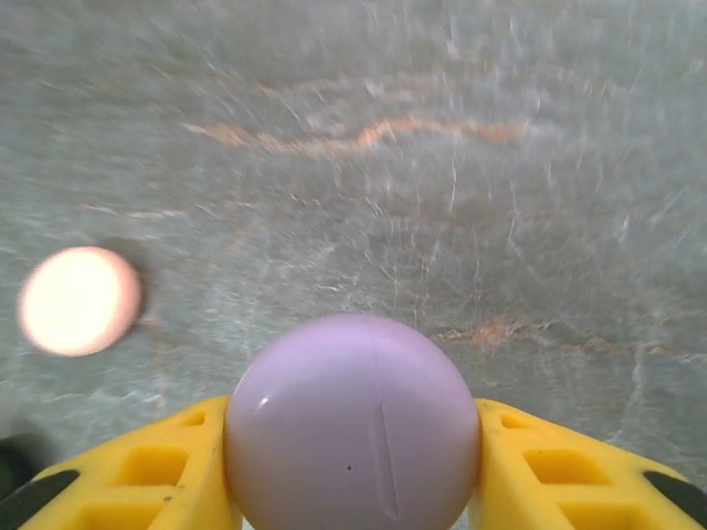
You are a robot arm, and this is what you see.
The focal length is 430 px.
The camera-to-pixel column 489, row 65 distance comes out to twenty-three centimetres.
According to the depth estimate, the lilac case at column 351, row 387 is seven centimetres from the camera.
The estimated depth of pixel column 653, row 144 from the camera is twenty-one centimetres.
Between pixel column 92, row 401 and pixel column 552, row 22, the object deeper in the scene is pixel column 552, row 22.
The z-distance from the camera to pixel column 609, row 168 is twenty-one centimetres.
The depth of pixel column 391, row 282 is twenty centimetres.
